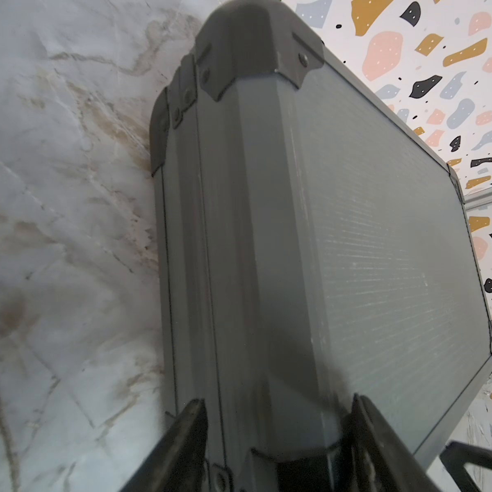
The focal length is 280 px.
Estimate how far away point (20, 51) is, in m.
0.133
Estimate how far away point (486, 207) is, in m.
0.687
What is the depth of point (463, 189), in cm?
68.2
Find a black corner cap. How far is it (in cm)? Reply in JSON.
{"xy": [255, 38], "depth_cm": 10.1}
